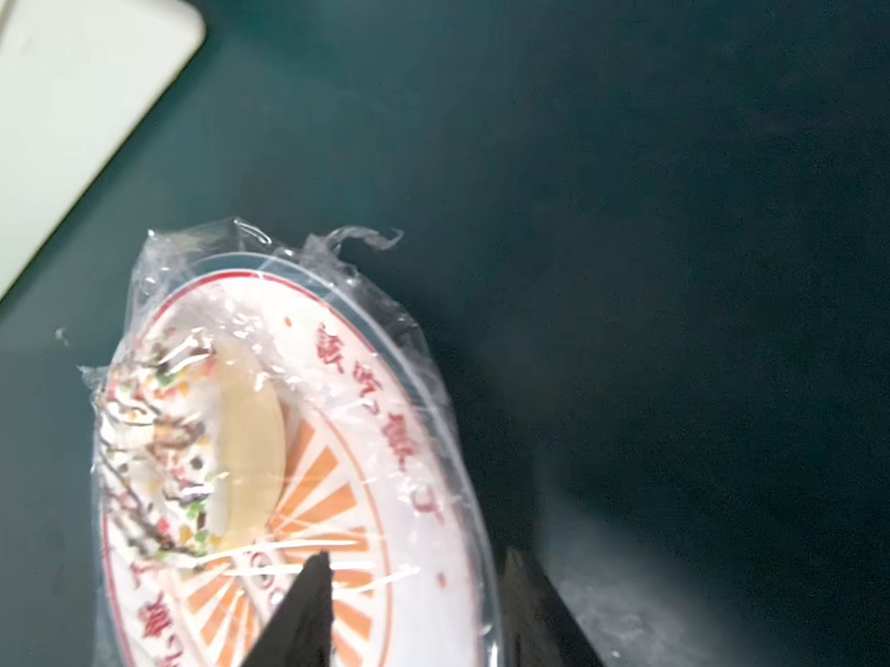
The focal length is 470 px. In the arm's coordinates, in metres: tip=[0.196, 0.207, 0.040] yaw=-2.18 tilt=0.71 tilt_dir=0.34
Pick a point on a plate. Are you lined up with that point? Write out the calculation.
Plate: at (410, 485)
Spot straight below the gripper: (463, 552)
Error right in the picture ≈ -0.015 m
Error up in the picture ≈ 0.011 m
Picture right, in the arm's axes = (cos(yaw), sin(yaw)) = (cos(-2.18), sin(-2.18)) = (-0.572, -0.820)
Picture up, in the arm's axes = (-sin(yaw), cos(yaw)) = (0.820, -0.572)
Move = error right * picture right + error up * picture up = -0.015 * (-0.572, -0.820) + 0.011 * (0.820, -0.572) = (0.018, 0.006) m
Goal = tip + move = (0.196, 0.207) + (0.018, 0.006) = (0.214, 0.213) m
Distance to move = sqrt(0.018^2 + 0.006^2) = 0.019 m
Lined up (within 0.02 m)? 0.019 < 0.02, so yes
